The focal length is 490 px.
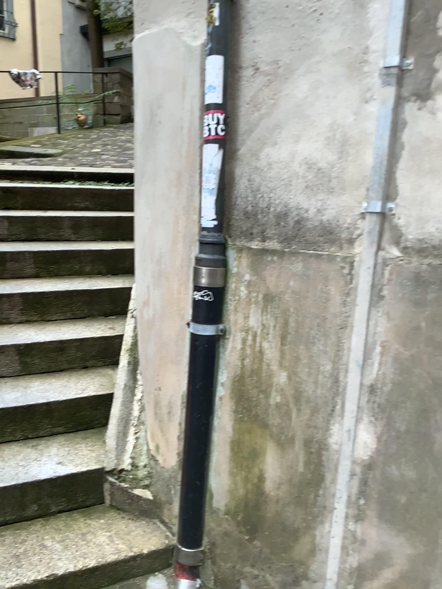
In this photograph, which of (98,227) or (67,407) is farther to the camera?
(98,227)

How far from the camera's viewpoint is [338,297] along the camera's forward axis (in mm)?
1470

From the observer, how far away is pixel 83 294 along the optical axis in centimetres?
293

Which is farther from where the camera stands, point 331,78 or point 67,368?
point 67,368

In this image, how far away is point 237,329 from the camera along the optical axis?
5.55 feet

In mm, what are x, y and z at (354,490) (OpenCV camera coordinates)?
(405, 608, 1470)

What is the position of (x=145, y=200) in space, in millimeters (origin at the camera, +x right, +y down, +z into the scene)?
(-304, -356, 1976)

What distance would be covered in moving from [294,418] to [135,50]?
1524 millimetres

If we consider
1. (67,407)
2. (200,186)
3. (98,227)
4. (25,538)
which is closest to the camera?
(200,186)

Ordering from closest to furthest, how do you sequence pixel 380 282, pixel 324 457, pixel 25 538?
pixel 380 282 < pixel 324 457 < pixel 25 538

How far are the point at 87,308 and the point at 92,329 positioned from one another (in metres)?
0.24

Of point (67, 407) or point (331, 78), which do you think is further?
point (67, 407)

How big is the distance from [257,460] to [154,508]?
580 mm

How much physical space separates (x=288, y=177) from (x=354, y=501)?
1028mm

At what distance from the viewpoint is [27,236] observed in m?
3.22

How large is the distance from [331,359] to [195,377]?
50 centimetres

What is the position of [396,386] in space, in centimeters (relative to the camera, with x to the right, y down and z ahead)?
(50, 28, 138)

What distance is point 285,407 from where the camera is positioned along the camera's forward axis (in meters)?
1.59

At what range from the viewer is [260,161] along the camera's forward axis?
64.8 inches

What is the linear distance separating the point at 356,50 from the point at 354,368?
0.93 meters

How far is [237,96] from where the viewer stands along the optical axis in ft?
5.55

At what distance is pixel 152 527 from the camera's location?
1.95 meters

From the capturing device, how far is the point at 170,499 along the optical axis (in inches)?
74.9
